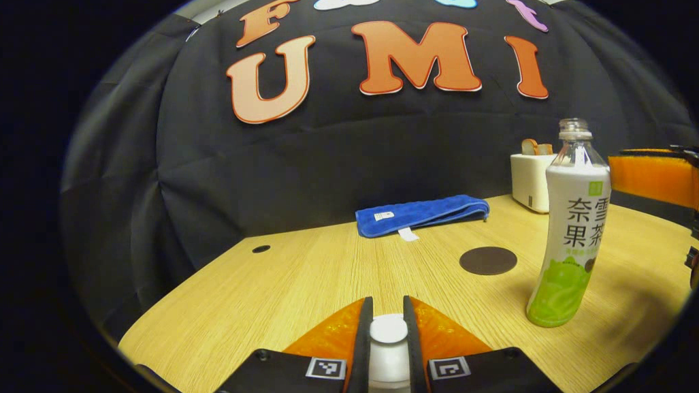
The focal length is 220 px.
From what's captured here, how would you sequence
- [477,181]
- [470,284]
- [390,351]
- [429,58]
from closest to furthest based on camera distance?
[390,351]
[470,284]
[429,58]
[477,181]

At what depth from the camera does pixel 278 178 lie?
0.667 meters

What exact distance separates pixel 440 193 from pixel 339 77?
496 millimetres

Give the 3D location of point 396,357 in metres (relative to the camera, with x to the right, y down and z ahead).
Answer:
(0.019, 0.091, 0.078)

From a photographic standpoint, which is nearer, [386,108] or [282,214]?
[386,108]

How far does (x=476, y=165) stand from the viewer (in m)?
0.570

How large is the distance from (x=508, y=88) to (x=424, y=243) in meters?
0.600

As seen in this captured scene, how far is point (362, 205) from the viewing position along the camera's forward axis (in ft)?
2.183

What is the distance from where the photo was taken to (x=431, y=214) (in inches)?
20.73

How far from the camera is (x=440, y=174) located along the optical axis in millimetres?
598

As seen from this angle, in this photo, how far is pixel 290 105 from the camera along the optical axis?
1.931 ft

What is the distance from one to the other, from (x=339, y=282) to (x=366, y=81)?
1.865 feet

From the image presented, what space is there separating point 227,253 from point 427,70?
85.9 centimetres

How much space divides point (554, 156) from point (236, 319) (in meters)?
0.760

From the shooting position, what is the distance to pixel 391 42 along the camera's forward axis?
477 millimetres

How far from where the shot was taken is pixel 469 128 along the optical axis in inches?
21.03

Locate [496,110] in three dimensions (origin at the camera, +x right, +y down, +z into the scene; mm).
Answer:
(426, -306, 498)

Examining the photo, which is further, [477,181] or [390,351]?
[477,181]

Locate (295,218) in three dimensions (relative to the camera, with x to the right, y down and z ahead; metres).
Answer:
(-0.181, 0.080, 0.708)

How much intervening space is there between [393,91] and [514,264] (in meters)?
0.554

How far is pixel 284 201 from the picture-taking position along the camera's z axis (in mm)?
692

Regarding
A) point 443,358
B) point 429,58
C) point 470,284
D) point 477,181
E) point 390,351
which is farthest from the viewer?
point 477,181

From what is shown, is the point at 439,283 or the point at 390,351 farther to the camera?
the point at 439,283
